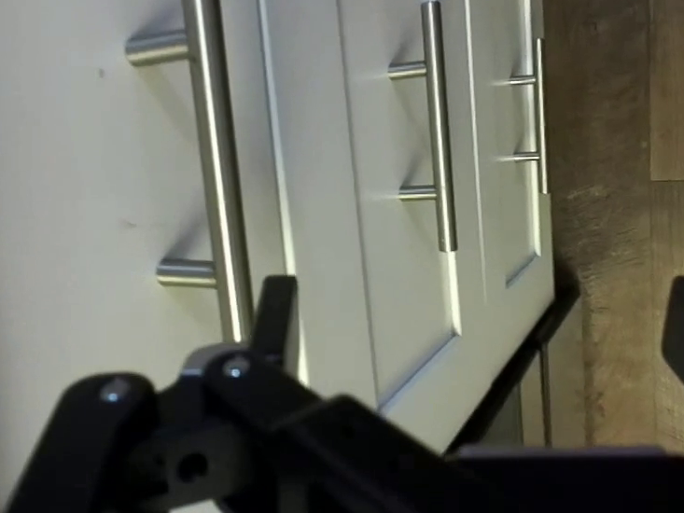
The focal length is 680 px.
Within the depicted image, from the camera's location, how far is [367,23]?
1.285ft

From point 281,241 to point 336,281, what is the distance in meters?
0.055

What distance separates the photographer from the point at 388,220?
0.419 m

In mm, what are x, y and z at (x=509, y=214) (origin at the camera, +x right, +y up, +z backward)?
(165, 41, -672)

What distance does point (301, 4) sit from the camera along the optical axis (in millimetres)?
325

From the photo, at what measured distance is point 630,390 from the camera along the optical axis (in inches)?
37.39

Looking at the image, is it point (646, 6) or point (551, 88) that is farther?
point (551, 88)

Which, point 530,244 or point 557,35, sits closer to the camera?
point 530,244

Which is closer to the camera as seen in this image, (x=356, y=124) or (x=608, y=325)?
(x=356, y=124)

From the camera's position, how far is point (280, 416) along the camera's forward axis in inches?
3.94

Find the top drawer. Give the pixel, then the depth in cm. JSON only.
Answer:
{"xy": [36, 145], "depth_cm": 19.8}

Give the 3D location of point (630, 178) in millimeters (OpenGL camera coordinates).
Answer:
(377, 102, -883)

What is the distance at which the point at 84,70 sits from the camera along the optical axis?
0.212 metres

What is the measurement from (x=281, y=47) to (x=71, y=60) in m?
0.121

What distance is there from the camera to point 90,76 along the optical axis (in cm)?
21.5

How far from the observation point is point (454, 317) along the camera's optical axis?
0.527 metres

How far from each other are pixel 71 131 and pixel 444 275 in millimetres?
347

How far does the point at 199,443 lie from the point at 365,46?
1.050ft

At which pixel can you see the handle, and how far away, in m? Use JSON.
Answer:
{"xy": [215, 126], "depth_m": 0.217}
